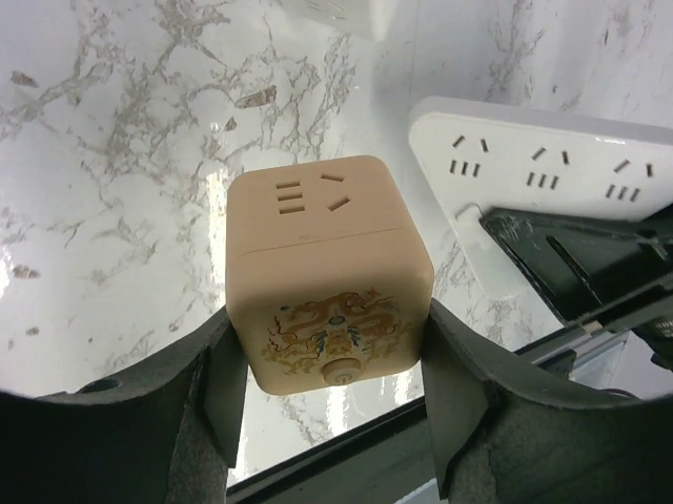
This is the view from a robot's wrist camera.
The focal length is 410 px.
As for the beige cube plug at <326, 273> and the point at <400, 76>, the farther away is the point at <400, 76>.
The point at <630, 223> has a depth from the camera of 8.6in.
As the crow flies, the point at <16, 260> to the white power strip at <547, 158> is 10.5in.
